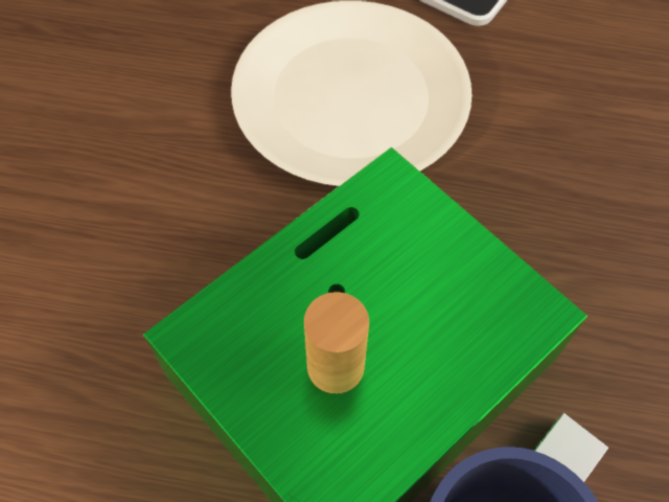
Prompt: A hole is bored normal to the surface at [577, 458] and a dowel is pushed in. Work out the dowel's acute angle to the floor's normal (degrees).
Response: Approximately 0°.

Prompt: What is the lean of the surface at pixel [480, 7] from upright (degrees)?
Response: Approximately 90°.

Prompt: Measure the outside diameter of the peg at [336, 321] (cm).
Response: Approximately 2.5 cm.

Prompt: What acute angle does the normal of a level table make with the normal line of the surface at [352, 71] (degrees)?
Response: Approximately 0°.

